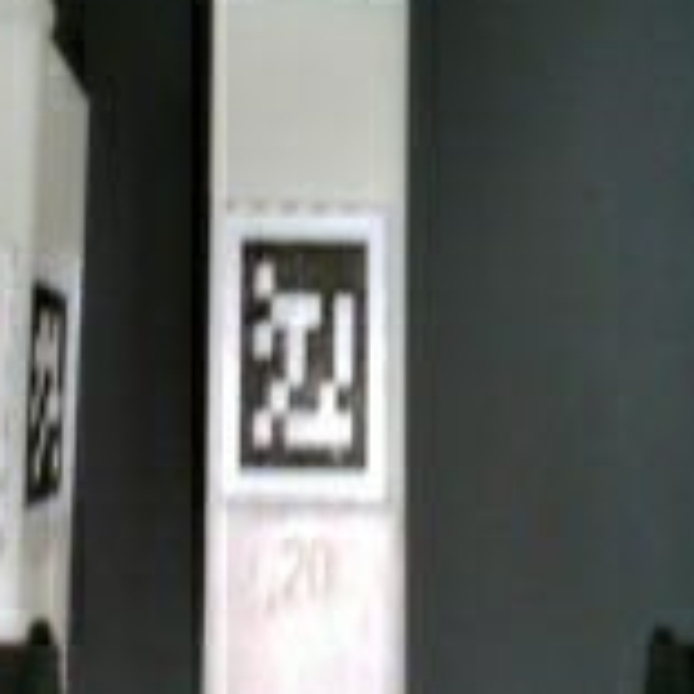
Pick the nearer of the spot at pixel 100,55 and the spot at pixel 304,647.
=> The spot at pixel 304,647
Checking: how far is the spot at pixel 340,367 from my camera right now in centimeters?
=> 10.8 centimeters
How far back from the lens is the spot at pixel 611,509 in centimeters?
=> 14.5 centimeters
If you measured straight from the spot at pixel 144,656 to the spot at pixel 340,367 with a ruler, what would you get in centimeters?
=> 5.4 centimeters
